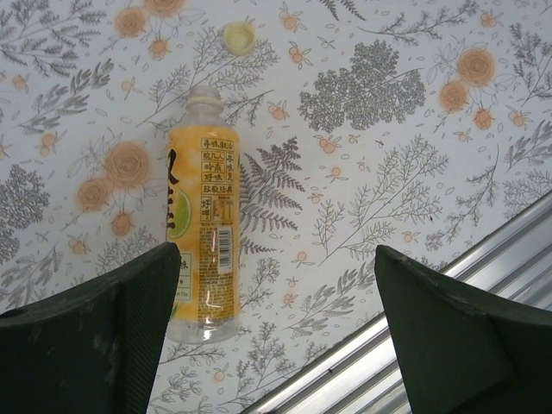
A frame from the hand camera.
From the image, the width of the bottle at x=203, y=146 is estimated at 6 centimetres.
Physically, the bottle at x=203, y=146 is about 21 centimetres in length.
